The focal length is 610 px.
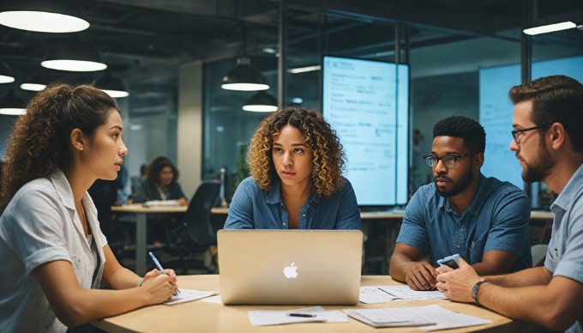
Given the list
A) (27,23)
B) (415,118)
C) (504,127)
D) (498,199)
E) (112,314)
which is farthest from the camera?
(415,118)

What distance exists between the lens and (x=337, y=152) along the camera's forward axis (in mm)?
3051

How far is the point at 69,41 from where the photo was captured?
595cm

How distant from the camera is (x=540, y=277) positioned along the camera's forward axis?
2211 mm

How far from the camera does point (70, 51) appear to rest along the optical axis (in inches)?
232

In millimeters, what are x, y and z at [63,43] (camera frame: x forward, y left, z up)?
(5953, 2232, 1202)

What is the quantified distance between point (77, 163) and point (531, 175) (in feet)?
5.20

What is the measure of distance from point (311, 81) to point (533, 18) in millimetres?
6140

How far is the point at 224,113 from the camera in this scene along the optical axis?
1295 centimetres

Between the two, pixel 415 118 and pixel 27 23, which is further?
pixel 415 118

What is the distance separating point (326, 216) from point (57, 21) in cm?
252

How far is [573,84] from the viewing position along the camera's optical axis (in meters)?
2.07

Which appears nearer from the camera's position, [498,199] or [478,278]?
[478,278]

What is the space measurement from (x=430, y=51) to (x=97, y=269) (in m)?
9.94

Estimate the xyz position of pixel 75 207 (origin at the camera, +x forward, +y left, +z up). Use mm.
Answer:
(2186, 773, -146)

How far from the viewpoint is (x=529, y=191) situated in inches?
279

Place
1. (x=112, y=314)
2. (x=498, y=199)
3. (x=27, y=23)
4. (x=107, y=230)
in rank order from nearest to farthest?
(x=112, y=314) → (x=498, y=199) → (x=27, y=23) → (x=107, y=230)

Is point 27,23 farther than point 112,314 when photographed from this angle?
Yes

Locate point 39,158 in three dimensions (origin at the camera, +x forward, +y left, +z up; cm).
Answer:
(207, 86, 3)

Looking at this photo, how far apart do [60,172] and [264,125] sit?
3.86 ft

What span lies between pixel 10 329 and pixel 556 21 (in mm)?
5711

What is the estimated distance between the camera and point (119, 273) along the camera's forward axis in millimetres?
2395

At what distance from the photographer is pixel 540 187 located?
8.05 metres
